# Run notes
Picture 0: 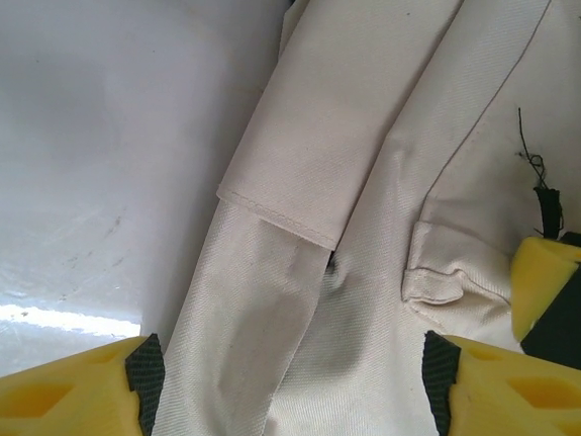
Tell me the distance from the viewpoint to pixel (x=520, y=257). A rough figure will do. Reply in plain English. Around 15cm.
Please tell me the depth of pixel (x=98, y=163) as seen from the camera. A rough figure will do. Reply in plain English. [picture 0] Approximately 15cm.
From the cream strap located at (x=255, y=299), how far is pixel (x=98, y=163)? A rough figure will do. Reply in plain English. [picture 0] Best guess: 8cm.
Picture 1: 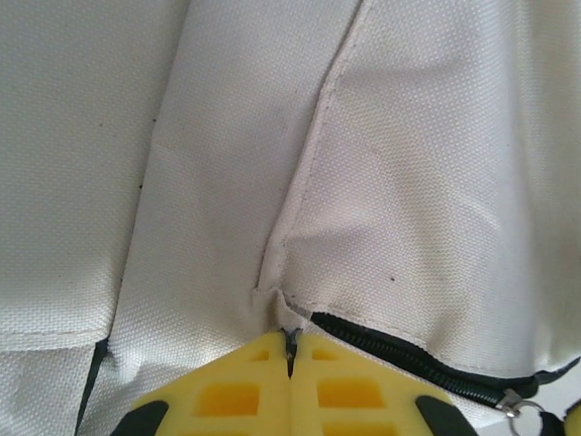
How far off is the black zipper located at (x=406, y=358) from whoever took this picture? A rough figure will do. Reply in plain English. The camera is 13cm from the black zipper located at (x=406, y=358).
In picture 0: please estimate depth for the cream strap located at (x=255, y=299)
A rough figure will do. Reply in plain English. 16cm, roughly.
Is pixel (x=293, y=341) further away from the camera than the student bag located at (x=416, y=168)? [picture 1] No
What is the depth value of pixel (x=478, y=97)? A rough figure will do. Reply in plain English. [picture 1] The depth is 12cm.
